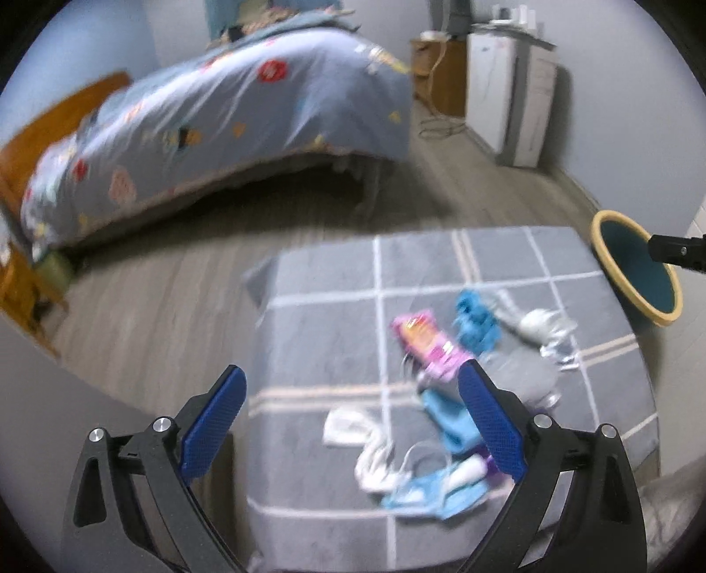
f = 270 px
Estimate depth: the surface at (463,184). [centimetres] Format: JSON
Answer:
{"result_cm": 84.7}
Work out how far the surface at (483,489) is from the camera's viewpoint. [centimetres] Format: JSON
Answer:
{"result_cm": 16.2}
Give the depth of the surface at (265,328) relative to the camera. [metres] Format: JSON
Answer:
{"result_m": 0.319}
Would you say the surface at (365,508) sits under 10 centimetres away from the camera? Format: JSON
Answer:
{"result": false}
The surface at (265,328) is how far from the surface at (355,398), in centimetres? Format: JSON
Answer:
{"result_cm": 14.0}
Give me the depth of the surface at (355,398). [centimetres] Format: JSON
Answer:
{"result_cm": 25.7}
